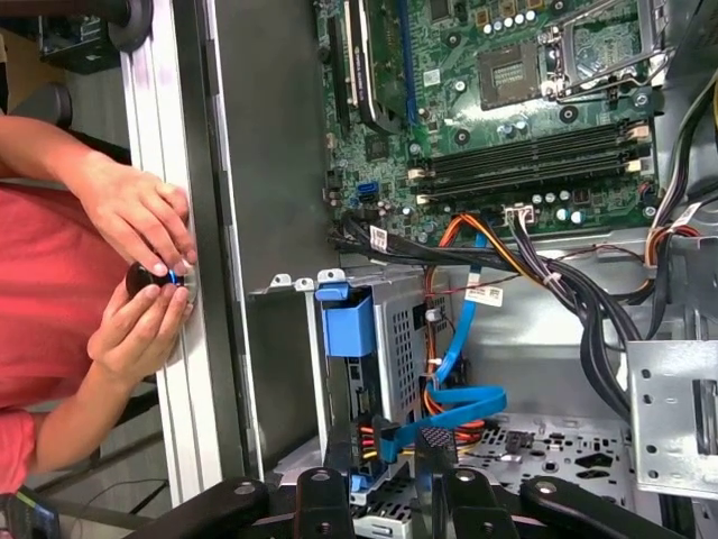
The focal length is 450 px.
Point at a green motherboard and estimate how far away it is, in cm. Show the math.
Pixel: (489, 107)
Endpoints: (327, 123), (652, 115)
Size in pixels = √((652 − 327)² + (123 − 115)²) = 325 px
Physical size ≈ 24.7 cm
Depth = focal length × physical size / size in pixels = 450 × 24.7 / 325 = 34.2 cm
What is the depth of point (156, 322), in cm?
47.5
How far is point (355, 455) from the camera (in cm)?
23.5
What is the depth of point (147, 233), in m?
0.47
